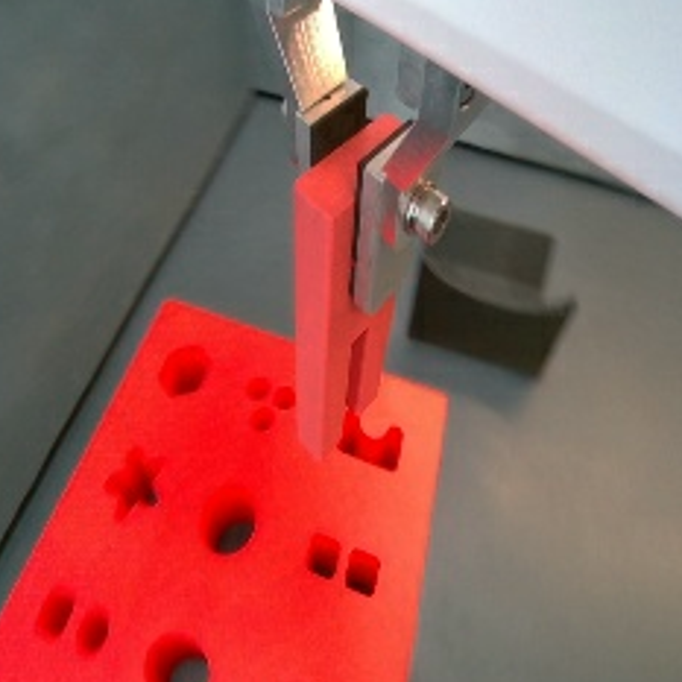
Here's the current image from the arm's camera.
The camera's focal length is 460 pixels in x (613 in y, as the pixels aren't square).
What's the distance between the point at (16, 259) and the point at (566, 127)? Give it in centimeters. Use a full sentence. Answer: The vector from the point at (16, 259) to the point at (566, 127) has a length of 39.3 cm.
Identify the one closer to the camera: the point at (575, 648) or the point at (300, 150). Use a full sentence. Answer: Of the point at (575, 648) and the point at (300, 150), the lower depth value goes to the point at (300, 150).
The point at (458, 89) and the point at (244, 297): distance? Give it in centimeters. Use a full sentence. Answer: From the point at (458, 89) to the point at (244, 297) it is 35.5 cm.
